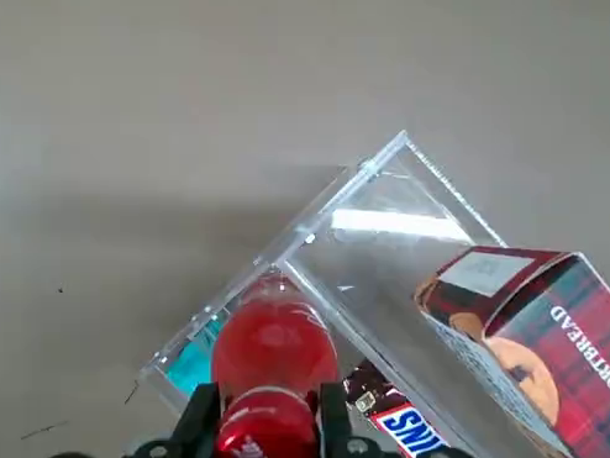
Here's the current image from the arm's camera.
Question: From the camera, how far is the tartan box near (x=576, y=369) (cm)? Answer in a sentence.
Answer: The tartan box near (x=576, y=369) sits about 14.5 cm away.

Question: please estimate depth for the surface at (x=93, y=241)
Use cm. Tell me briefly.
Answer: Approximately 37.1 cm.

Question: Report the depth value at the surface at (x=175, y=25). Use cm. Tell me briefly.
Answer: Maybe 36.8 cm.

